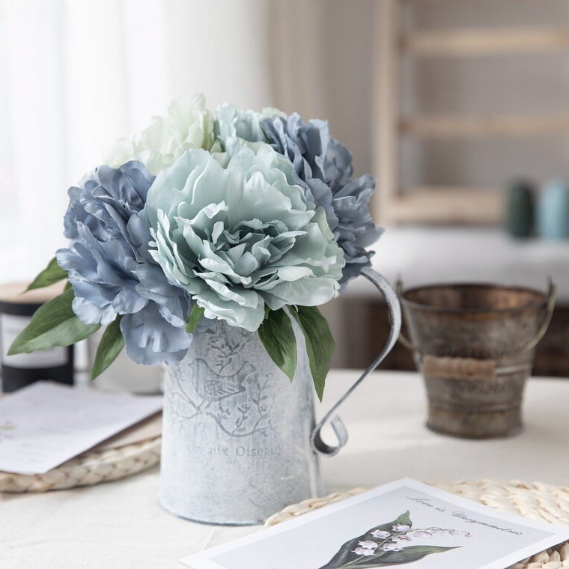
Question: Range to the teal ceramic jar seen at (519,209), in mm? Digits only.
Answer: 2255

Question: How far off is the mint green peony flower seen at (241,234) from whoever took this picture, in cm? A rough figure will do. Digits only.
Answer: 85

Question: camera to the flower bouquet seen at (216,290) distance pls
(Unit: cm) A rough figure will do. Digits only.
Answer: 82

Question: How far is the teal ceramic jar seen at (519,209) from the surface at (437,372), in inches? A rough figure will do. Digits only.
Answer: 48

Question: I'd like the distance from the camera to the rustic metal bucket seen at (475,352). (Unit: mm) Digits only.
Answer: 1084

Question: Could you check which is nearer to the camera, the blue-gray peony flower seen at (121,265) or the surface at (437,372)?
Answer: blue-gray peony flower seen at (121,265)

